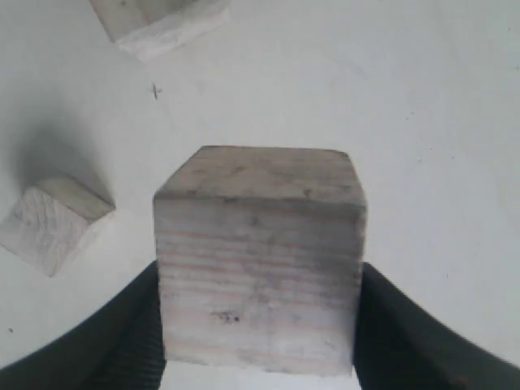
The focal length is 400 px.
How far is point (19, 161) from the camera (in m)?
0.252
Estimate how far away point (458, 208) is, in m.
0.259
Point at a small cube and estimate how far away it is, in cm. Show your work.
Location: (53, 223)
Edges: (18, 256), (83, 184)
Apparent size = √((83 - 18)² + (256 - 184)²) = 97 px
True size ≈ 5.7 cm
Distance = focal length · true size / apparent size = 400 · 5.7 / 97 = 23.5 cm
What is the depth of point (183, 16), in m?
0.191
